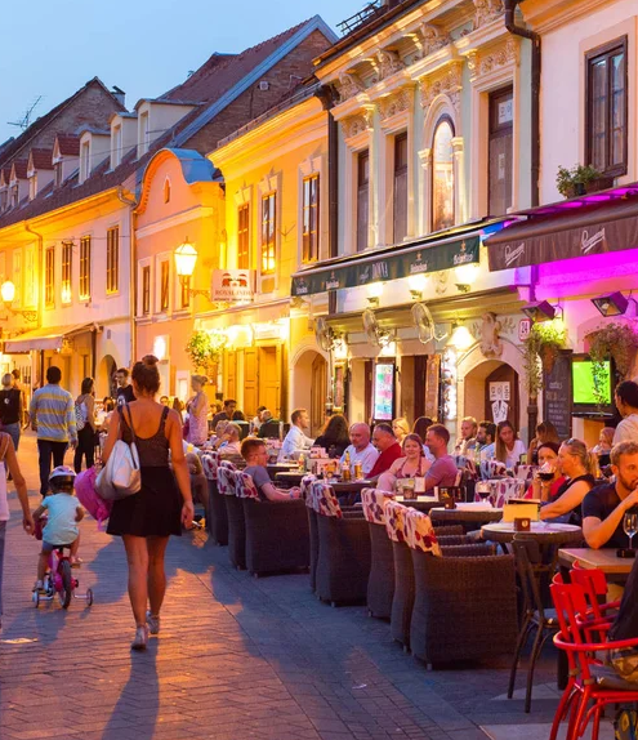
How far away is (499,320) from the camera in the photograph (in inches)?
782

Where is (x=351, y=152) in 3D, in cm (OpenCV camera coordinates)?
(55, -374, 2537)

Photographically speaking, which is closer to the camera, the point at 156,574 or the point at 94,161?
the point at 156,574

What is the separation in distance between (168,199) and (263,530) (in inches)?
919

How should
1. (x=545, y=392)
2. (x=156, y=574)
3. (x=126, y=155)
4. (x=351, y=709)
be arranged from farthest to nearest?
1. (x=126, y=155)
2. (x=545, y=392)
3. (x=156, y=574)
4. (x=351, y=709)

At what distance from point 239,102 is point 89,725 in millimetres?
32088

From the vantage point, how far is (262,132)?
29.3 m

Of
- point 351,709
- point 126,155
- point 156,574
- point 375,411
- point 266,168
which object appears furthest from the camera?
point 126,155

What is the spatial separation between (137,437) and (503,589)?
8.39 feet

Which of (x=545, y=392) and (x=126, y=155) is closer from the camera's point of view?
(x=545, y=392)

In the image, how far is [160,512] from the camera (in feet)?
31.6

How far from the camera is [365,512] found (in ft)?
34.4

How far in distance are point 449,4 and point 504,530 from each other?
13.1 metres

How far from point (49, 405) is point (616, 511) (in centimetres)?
1253

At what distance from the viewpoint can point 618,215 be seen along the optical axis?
13967 mm

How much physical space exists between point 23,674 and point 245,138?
2257cm

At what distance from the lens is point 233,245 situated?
3213 cm

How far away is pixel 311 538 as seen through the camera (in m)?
12.4

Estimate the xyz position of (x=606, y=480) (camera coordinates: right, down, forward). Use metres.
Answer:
(2.06, 0.79, 10.58)

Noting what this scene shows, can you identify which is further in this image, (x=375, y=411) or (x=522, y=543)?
(x=375, y=411)

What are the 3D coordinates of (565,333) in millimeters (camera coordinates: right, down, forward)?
(2990, -446, 17896)

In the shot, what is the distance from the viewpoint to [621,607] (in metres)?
6.00

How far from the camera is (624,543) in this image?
7881mm
